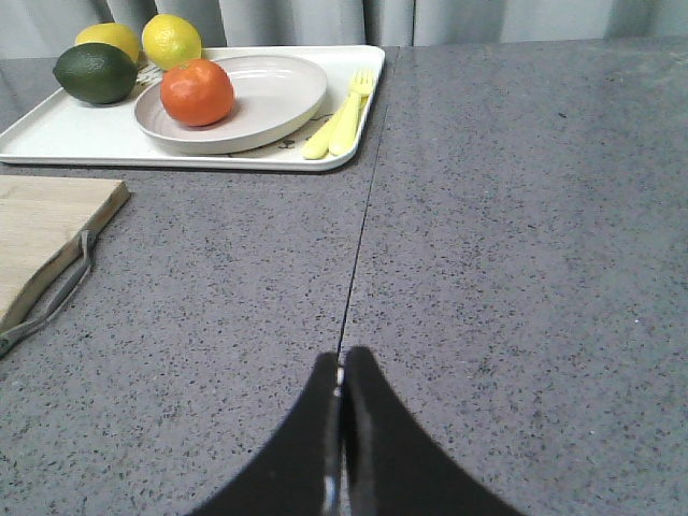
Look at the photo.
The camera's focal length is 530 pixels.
Estimate the real-world distance between the spot at pixel 27,400 and the spot at pixel 602,135. (in millimetres) No need to be exact. Don't use digits.
four hundred eighty-five millimetres
Compared with the spot at pixel 529,374, is the spot at pixel 602,135 closer to the camera?
no
What's the camera's distance to the spot at pixel 533,371? (in millimetres) No need to be exact. Don't use digits.
two hundred ninety-six millimetres
